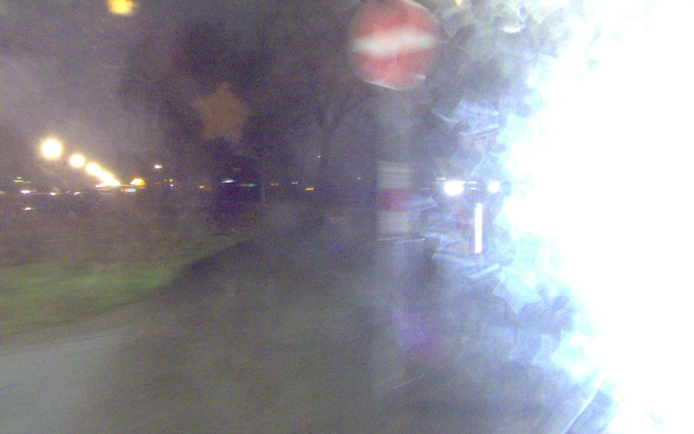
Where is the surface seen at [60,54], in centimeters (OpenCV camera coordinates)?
(-426, -233, 737)

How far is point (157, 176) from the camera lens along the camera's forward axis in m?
28.5

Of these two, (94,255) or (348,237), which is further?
(348,237)

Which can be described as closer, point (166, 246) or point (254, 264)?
point (254, 264)

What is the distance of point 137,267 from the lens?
8.74 metres

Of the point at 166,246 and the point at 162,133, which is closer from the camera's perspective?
the point at 166,246

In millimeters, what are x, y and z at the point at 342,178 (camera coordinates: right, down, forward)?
(-783, -5482, 79606)

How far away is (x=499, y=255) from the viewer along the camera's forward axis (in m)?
12.0

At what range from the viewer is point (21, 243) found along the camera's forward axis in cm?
1144

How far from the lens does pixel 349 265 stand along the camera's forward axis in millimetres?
10280

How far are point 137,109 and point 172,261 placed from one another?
73.0 ft

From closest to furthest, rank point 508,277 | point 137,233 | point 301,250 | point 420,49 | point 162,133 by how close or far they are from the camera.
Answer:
point 420,49 < point 508,277 < point 301,250 < point 137,233 < point 162,133

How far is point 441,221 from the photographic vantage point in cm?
384

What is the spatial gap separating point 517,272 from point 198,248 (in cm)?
643

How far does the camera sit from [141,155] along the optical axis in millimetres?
27849

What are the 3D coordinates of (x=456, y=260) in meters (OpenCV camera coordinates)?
(2.16, 0.82, 11.24)

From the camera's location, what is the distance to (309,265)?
32.8 feet

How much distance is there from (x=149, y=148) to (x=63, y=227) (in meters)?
10.6

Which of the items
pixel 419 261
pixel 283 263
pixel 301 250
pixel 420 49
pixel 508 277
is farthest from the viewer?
pixel 301 250

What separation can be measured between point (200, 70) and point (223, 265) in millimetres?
19727

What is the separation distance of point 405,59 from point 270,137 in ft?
71.9

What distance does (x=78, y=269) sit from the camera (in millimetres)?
8290

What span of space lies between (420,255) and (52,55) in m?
8.31
